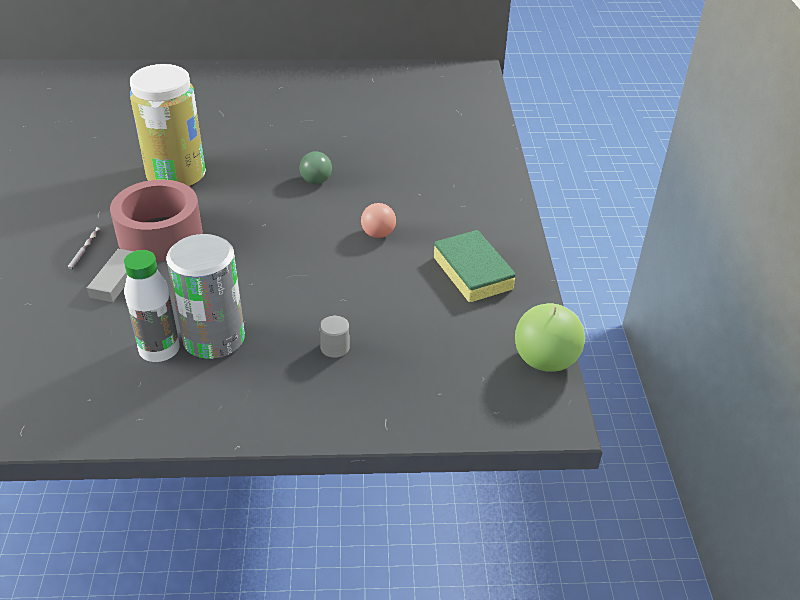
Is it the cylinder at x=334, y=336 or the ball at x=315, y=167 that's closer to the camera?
The cylinder.
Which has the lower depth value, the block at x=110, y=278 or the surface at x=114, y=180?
The block at x=110, y=278.
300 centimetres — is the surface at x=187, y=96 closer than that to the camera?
Yep.
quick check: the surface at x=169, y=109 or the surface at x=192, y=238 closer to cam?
The surface at x=192, y=238.
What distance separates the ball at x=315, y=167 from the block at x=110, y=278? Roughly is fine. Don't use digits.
Thirty centimetres.
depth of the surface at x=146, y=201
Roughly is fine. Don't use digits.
One hundred eleven centimetres.
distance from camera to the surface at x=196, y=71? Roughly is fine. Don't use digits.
One hundred forty-two centimetres.
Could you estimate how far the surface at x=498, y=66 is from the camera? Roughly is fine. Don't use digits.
One hundred forty-five centimetres.
